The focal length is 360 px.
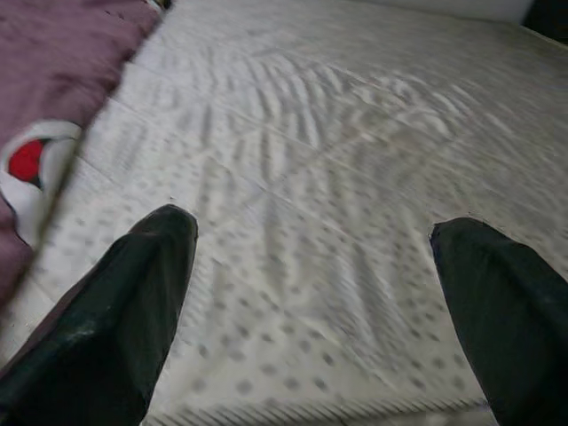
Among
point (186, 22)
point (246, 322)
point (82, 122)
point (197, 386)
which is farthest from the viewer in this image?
point (186, 22)

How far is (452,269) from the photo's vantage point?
0.303ft

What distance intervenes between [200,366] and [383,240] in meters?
0.193

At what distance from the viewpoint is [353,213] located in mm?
356

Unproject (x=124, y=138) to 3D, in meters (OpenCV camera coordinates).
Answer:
(-0.174, -0.079, 0.397)

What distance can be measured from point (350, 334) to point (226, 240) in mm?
124

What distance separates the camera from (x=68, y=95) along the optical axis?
0.387 metres

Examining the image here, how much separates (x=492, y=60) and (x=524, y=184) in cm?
65.0

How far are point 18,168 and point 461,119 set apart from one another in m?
0.593

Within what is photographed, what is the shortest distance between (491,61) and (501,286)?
1067 millimetres

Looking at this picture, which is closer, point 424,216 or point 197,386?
point 197,386

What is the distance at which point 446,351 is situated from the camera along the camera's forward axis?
0.254 meters

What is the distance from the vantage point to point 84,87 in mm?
415

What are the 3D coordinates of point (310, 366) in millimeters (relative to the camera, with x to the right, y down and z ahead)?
(18, 100, 231)

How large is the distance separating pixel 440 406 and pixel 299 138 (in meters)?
0.321

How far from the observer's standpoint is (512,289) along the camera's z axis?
0.068m

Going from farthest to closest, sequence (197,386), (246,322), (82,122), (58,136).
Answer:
(82,122) → (58,136) → (246,322) → (197,386)

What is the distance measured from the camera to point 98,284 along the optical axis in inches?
2.45

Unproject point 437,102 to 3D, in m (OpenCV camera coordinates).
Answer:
(0.268, -0.187, 0.624)

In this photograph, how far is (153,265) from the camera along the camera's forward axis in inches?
2.73

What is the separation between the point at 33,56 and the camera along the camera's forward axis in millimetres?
452

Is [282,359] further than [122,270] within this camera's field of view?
Yes

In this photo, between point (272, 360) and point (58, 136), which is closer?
point (272, 360)
